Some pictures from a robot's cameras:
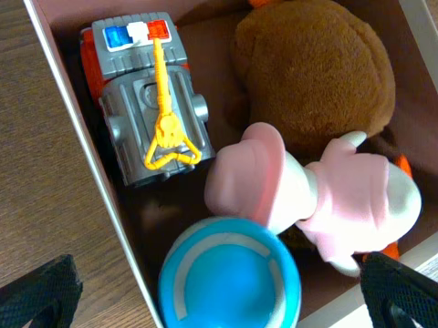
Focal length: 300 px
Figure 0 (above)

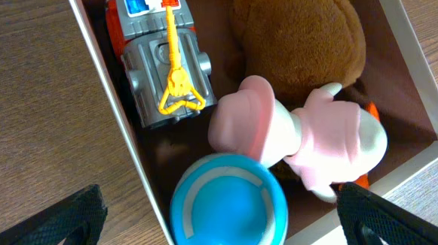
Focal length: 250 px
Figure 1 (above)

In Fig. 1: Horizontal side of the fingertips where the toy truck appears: left
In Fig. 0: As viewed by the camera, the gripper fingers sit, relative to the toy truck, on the right.
